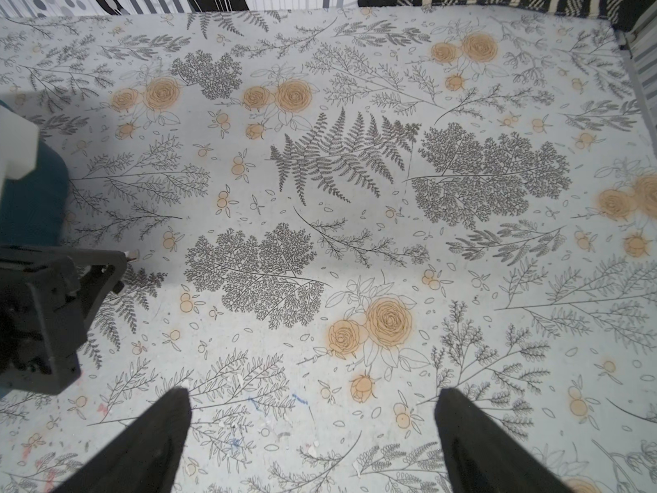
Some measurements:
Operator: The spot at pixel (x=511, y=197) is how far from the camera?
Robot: About 10.8 in from the camera.
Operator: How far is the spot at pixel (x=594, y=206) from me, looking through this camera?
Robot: Roughly 10.8 in.
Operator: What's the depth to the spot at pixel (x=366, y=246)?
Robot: Approximately 10.1 in.
